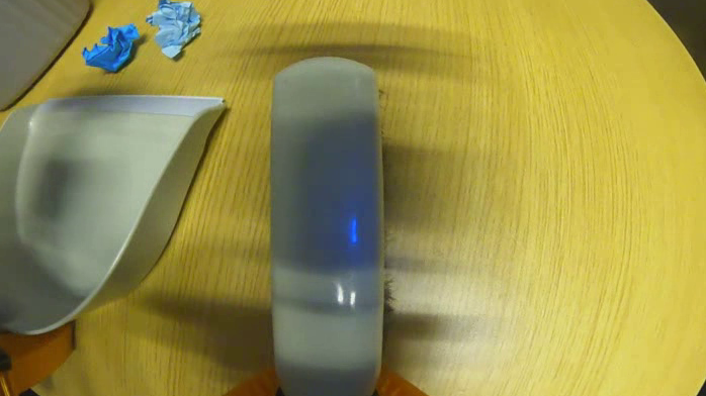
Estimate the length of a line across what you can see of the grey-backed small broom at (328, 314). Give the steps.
Physical size: about 3.7 cm
Edges: (272, 316), (384, 313)
Size in the image = sqrt((384 - 272)^2 + (316 - 313)^2) = 112 px
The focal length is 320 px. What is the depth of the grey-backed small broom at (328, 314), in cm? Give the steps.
Distance from the camera = focal length * physical size / size in the image = 320 * 3.7 / 112 = 10.6 cm
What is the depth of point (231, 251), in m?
0.15
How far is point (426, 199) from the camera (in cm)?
13.8
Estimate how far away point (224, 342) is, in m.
0.15
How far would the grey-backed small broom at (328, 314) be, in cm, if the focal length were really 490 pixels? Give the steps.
Distance from the camera = focal length * physical size / size in the image = 490 * 3.7 / 112 = 16.2 cm
